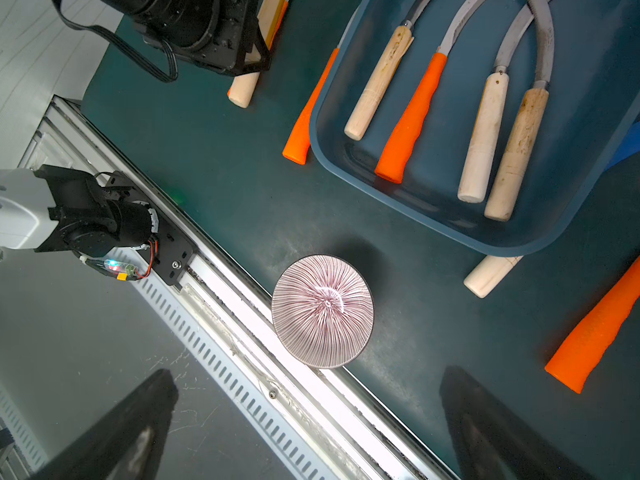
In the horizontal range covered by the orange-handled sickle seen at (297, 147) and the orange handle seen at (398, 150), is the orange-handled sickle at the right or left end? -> left
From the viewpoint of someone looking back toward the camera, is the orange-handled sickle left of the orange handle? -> no
